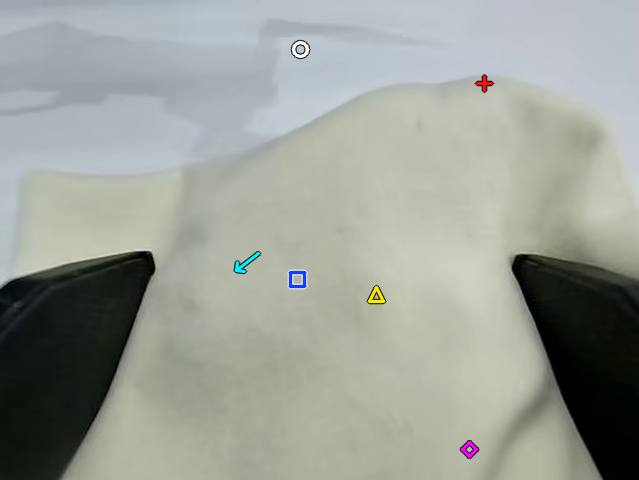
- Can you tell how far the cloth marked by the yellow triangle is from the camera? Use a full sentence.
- Along the camera's viewing axis, the cloth marked by the yellow triangle is 3.0 in out.
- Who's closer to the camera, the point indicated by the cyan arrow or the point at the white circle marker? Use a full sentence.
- Of the point indicated by the cyan arrow and the point at the white circle marker, the one in front from the camera's view is the point indicated by the cyan arrow.
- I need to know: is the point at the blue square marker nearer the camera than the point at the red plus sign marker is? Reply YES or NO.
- YES
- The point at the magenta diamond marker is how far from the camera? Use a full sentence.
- Looking through the camera, the point at the magenta diamond marker is about 2.6 in away.
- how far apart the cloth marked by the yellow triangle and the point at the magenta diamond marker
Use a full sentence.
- Going straight from the cloth marked by the yellow triangle to the point at the magenta diamond marker covers 1.2 in.
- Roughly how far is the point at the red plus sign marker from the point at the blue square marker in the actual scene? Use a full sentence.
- The distance of the point at the red plus sign marker from the point at the blue square marker is about 3.3 in.
